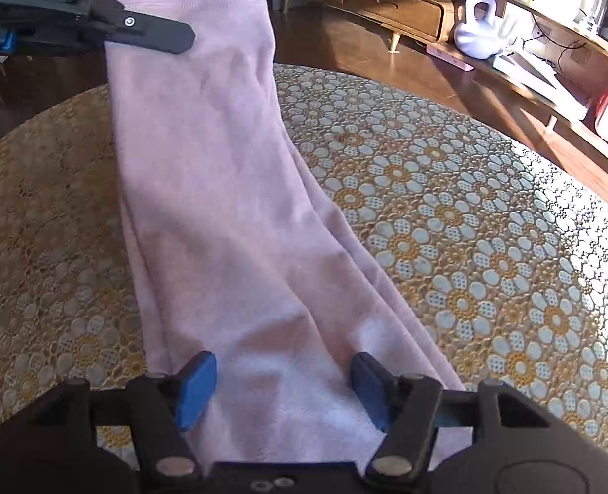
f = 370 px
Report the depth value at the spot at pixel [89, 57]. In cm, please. It's roughly 172.2 cm from the lens.
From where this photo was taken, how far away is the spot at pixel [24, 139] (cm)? It's about 31.6 cm away.
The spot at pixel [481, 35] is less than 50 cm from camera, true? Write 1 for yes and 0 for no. 0
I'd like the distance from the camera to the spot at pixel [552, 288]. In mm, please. It's about 193 mm away.
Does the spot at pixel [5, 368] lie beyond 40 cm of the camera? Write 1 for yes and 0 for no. 0
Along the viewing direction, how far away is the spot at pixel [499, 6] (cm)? I'd say 107.1 cm.
